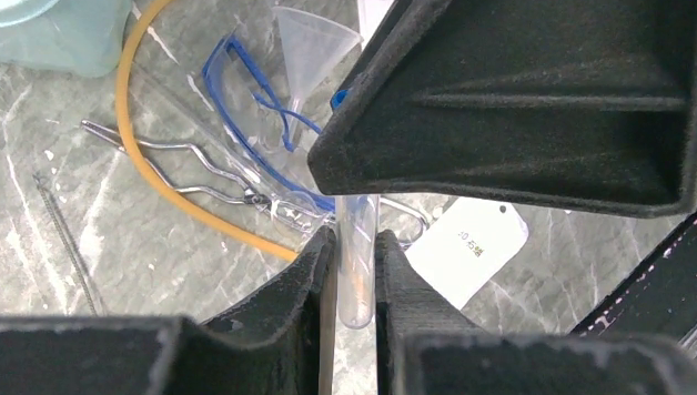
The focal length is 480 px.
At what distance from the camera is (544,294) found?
0.353 meters

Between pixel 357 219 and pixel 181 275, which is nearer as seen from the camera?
pixel 357 219

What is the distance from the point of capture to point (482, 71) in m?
0.089

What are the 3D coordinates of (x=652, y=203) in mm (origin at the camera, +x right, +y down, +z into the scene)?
(57, 1, 86)

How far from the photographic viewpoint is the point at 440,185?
10.7 centimetres

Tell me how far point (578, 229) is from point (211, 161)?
0.278 meters

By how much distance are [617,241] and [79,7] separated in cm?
38.8

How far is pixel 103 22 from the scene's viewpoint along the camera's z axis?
281 millimetres

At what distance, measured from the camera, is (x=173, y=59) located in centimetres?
33.6

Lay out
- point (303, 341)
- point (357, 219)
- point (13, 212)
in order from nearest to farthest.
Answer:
1. point (303, 341)
2. point (357, 219)
3. point (13, 212)

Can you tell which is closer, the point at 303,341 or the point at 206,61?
the point at 303,341

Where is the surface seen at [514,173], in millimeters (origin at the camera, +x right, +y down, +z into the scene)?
(36, -5, 101)

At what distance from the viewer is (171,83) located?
0.334 meters

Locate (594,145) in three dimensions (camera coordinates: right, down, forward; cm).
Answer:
(5.0, -1.0, 9.3)

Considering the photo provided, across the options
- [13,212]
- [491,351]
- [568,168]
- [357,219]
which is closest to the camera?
[491,351]

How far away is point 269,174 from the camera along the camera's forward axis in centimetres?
33.6

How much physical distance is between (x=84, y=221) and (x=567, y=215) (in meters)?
0.342

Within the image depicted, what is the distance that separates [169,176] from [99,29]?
0.326 ft

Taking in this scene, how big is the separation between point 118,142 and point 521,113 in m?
0.298

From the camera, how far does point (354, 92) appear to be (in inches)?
3.93

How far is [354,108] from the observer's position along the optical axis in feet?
0.324

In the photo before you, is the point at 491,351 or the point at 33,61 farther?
the point at 33,61

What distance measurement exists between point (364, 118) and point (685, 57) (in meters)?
0.058
